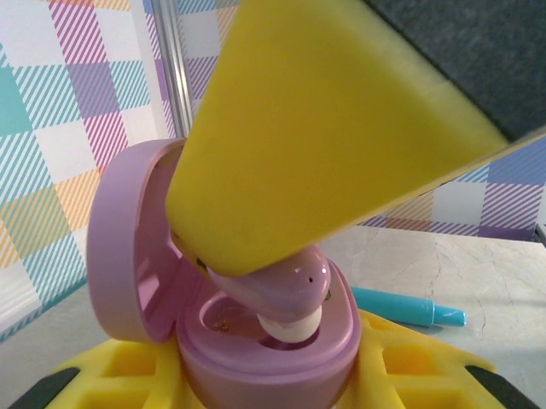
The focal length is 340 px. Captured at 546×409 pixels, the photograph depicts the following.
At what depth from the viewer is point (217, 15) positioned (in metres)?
0.69

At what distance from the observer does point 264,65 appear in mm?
35

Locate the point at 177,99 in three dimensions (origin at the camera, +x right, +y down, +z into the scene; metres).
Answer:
(-0.211, -0.246, 0.772)

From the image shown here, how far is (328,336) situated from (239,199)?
36 mm

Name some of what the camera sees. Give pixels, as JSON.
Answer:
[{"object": "open purple charging case", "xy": [136, 256]}]

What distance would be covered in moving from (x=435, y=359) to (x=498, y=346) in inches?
16.04

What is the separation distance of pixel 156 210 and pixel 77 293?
0.56m

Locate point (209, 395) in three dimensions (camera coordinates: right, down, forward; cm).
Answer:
(-1.1, 3.4, 6.0)

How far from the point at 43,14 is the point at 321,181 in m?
0.65

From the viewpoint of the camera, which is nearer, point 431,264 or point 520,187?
point 431,264

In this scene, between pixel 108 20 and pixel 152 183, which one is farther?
pixel 108 20

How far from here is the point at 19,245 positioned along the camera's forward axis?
49.2 centimetres

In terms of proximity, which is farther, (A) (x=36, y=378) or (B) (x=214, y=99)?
(A) (x=36, y=378)

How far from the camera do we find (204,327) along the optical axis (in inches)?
2.56

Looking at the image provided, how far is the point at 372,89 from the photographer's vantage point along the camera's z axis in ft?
0.11

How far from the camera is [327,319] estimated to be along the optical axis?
0.222 feet

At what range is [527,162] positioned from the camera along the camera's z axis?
1.912 ft

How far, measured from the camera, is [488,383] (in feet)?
0.18
